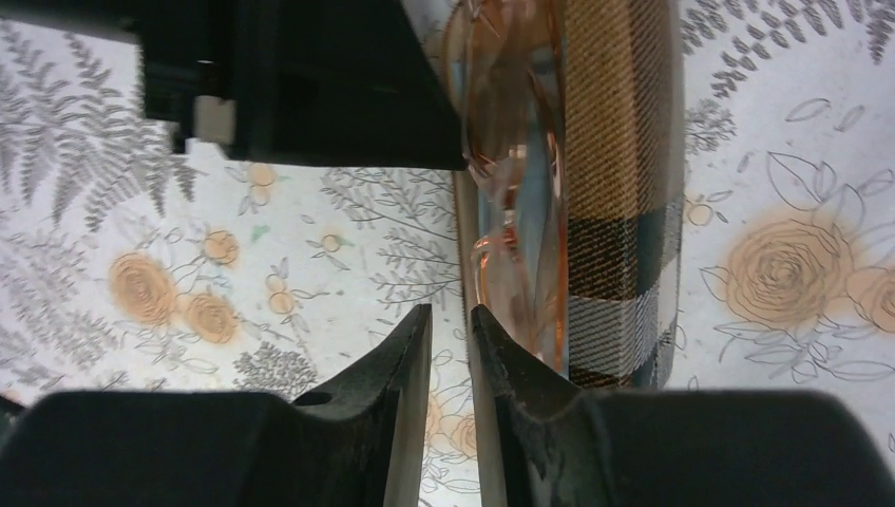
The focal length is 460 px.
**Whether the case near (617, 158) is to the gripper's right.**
yes

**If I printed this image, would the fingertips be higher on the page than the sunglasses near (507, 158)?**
no

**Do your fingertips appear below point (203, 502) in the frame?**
no

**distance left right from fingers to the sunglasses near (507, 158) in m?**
right: 0.021 m

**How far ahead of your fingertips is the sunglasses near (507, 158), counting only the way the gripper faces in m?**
0.055 m

